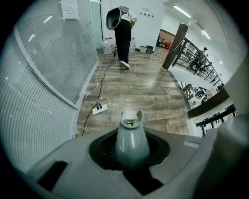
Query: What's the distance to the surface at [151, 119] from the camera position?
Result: around 763mm
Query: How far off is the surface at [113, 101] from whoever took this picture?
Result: around 877mm
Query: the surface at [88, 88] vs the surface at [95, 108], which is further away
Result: the surface at [88, 88]
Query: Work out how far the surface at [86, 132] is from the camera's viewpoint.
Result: around 628mm
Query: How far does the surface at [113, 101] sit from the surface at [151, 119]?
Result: around 616mm
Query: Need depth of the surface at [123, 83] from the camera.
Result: around 1078mm
